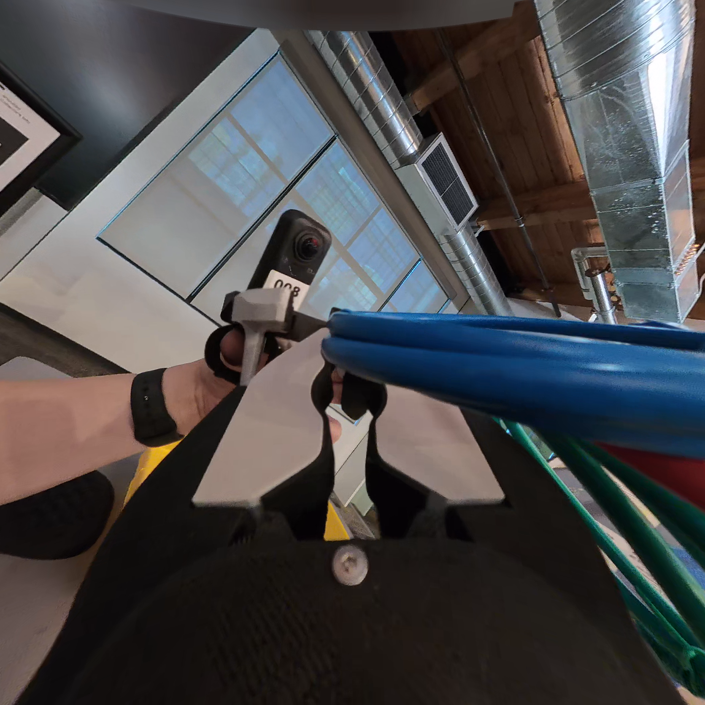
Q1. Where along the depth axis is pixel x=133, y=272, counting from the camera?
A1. 2.36 m

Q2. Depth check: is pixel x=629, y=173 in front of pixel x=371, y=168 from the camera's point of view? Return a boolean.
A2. true

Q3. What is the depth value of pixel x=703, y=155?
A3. 1.86 m

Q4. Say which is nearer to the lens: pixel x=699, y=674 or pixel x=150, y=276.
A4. pixel x=699, y=674

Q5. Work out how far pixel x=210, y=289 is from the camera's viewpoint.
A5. 2.68 m

